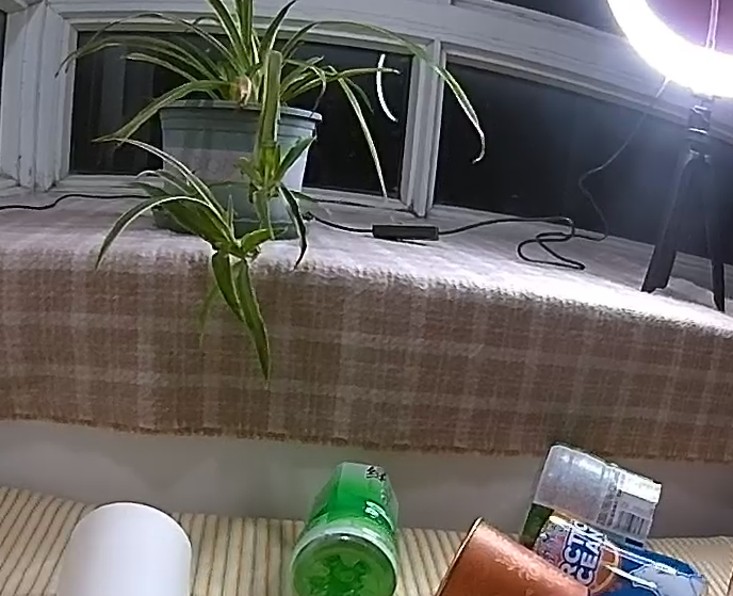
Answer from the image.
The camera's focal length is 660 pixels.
Input: Which of the surface at (66, 51) and the surface at (693, 13) is at the front, depth-wise?
Output: The surface at (693, 13).
Input: Which of the surface at (601, 211) and the surface at (409, 499) is at the front, depth-wise?
Output: The surface at (409, 499).
Input: Which of the surface at (444, 441) and the surface at (560, 82) is at the front, depth-wise?
Output: The surface at (444, 441).
Input: In this picture, how far from the camera is the surface at (615, 83), in millimeters?
Output: 1192 millimetres.
